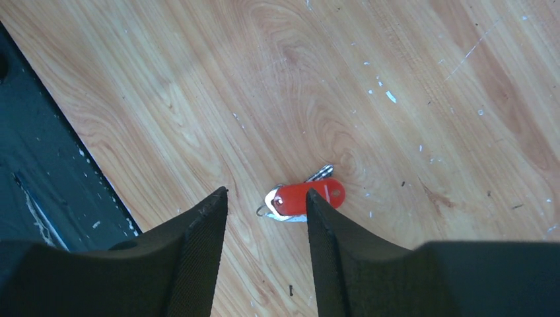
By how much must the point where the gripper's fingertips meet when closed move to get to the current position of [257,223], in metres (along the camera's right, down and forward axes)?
(-0.009, 0.029, 0.059)

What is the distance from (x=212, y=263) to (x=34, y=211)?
0.709ft

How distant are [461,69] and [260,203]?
0.16m

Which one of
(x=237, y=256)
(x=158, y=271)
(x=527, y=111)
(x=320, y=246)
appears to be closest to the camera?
(x=158, y=271)

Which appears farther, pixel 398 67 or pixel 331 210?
pixel 398 67

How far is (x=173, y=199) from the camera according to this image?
0.22 metres

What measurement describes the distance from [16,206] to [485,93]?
36.3 centimetres

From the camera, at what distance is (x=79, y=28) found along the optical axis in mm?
209

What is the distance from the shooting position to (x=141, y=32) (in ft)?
0.66

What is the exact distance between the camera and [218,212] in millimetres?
125

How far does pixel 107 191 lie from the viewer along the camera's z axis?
0.23 m

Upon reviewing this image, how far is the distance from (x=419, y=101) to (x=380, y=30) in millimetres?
51

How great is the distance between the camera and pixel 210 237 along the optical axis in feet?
0.36

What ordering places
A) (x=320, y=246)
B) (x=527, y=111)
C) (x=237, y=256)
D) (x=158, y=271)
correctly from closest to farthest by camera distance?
(x=158, y=271) → (x=320, y=246) → (x=527, y=111) → (x=237, y=256)

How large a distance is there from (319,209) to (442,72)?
128 mm

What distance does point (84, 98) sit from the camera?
0.22m

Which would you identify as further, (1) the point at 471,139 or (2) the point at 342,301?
(1) the point at 471,139

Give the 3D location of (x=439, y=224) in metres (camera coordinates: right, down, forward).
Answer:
(0.108, 0.045, 0.187)

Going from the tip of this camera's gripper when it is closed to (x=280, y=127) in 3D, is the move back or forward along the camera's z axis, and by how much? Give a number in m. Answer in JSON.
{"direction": "forward", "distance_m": 0.046}

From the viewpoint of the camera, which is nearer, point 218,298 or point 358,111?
point 358,111

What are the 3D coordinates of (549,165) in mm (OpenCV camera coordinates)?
(166, 5, 172)

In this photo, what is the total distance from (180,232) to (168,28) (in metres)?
0.17

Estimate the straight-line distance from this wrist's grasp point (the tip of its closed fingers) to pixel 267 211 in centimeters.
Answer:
6.0

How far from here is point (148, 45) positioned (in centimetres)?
20.2

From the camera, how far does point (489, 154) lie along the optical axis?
17.6 cm

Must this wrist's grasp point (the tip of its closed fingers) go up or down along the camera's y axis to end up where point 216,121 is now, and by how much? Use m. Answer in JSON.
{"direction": "up", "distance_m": 0.044}

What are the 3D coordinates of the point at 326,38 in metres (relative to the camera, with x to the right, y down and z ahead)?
(0.032, -0.076, 0.182)
